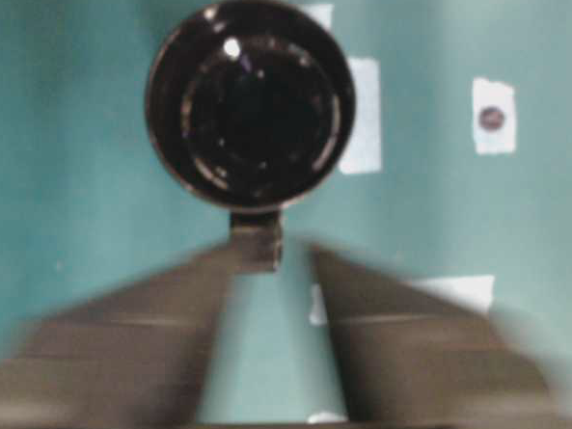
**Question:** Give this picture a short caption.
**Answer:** Dark round vessel on green surface

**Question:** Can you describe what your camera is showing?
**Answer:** A shiny dark round vessel with a short handle sits on a green surface with white patches, and the blurry gripper fingers reach in from the bottom.

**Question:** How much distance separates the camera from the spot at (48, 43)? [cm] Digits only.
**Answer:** 27.2

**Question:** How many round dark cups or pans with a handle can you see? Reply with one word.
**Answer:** One

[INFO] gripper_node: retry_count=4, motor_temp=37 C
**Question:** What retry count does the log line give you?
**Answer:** 4 retries

